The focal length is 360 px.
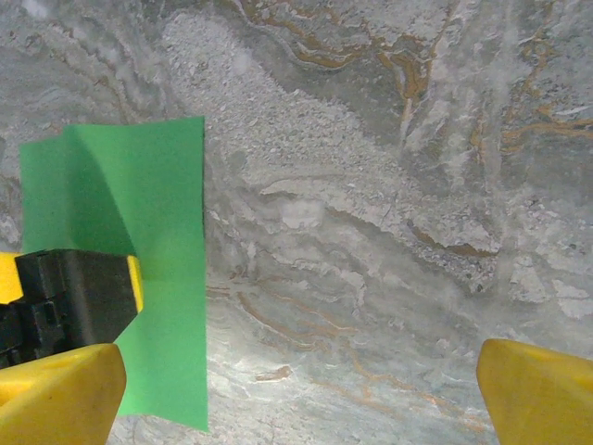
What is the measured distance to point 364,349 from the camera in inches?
7.18

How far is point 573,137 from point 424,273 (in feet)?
0.267

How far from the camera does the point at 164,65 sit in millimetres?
228

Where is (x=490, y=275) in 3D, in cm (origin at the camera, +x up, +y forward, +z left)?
(-2.3, 15.8, -8.5)

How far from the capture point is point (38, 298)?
0.170 metres

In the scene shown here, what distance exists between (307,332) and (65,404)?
0.443ft

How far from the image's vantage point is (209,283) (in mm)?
220

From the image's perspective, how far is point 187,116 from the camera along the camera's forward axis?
0.222 metres

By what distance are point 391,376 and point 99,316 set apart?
151 millimetres

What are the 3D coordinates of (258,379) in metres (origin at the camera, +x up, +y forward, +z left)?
(-0.091, 0.209, 0.023)

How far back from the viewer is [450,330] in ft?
0.542

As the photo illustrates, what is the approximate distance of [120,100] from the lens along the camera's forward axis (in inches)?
9.63

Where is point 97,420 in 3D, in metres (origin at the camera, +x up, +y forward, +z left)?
(-0.046, 0.083, 0.046)

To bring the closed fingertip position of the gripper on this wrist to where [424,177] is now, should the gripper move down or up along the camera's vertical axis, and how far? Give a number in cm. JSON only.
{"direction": "up", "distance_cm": 5.6}

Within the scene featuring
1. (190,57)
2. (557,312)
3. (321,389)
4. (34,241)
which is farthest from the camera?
(34,241)

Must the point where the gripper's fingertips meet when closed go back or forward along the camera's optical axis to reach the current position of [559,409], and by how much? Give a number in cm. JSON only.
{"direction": "back", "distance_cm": 2.6}

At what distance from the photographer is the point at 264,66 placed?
0.653 ft

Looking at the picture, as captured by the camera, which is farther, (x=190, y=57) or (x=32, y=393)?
(x=190, y=57)

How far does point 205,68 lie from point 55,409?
19.4 centimetres

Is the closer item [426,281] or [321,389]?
[426,281]

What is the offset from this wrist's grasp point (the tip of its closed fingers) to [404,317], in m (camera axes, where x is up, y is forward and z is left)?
(-0.010, 0.080, -0.050)

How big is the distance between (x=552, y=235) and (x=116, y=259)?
8.36 inches

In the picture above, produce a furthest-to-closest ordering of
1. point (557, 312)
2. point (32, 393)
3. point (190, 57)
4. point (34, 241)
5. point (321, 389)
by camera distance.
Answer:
1. point (34, 241)
2. point (190, 57)
3. point (321, 389)
4. point (557, 312)
5. point (32, 393)

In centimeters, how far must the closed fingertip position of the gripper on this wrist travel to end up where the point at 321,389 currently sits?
11.4

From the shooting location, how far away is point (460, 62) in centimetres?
15.9

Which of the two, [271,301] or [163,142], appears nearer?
[271,301]

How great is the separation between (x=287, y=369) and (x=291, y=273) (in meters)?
0.054
